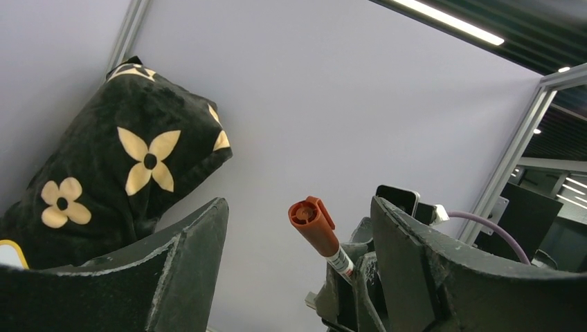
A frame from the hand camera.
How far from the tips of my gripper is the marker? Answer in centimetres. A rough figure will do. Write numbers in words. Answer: Three centimetres.
